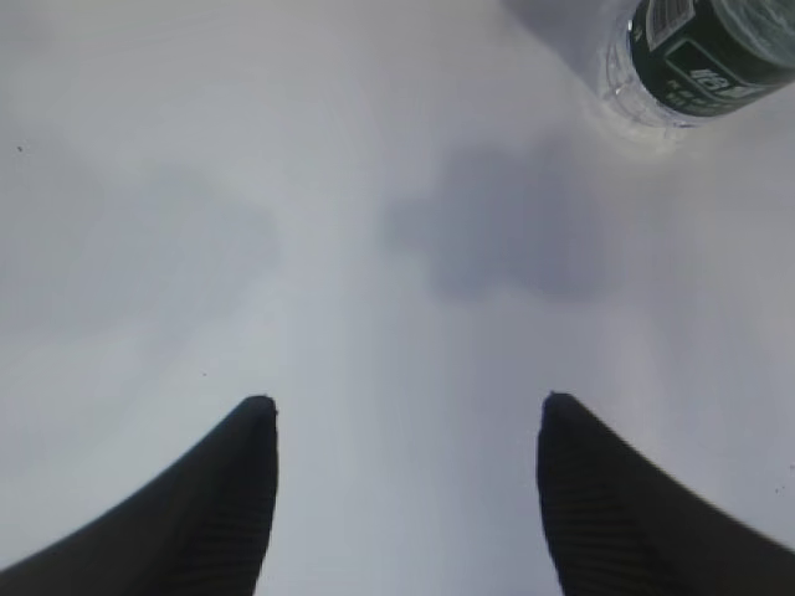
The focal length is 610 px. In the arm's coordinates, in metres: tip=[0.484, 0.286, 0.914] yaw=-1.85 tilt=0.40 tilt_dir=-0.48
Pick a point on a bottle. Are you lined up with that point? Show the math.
Bottle: at (686, 62)
Where the gripper would land: (376, 359)
Offset right in the image ~ 0.103 m
Offset up in the image ~ 0.110 m
Image right, in the arm's axes = (cos(yaw), sin(yaw)) = (cos(-1.85), sin(-1.85)) = (-0.276, -0.961)
Image up, in the arm's axes = (-sin(yaw), cos(yaw)) = (0.961, -0.276)
Move = offset right * image right + offset up * image up = 0.103 * (-0.276, -0.961) + 0.110 * (0.961, -0.276) = (0.077, -0.129) m
New position = tip + move = (0.484, 0.286) + (0.077, -0.129) = (0.561, 0.157) m
Length of the move = sqrt(0.077**2 + (-0.129)**2) = 0.150 m
Lined up (within 0.02 m)? 0.150 >= 0.02, so no
